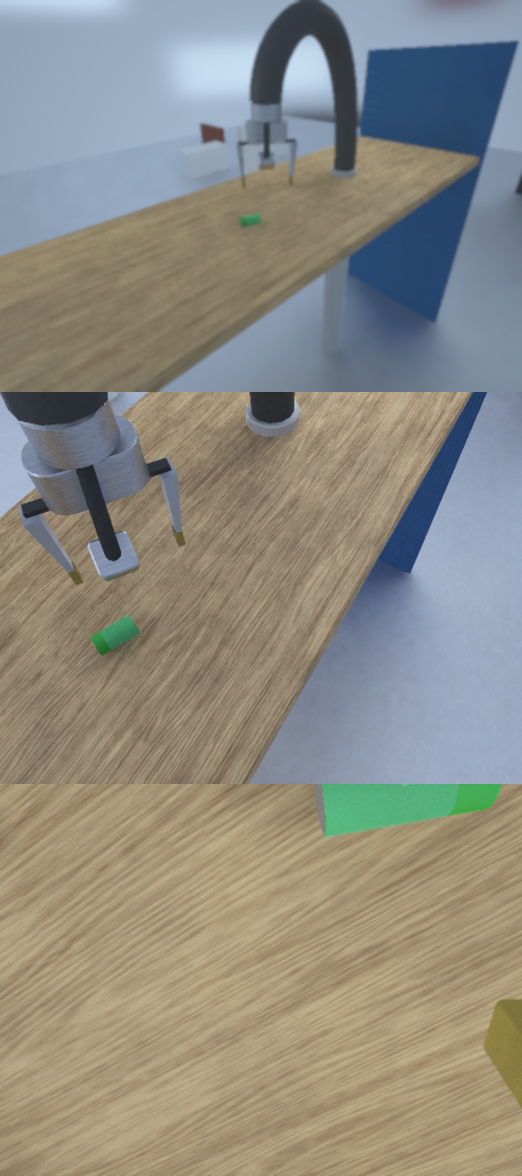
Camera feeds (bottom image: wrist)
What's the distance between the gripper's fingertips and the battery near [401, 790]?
Around 8.4 centimeters, I'd say.
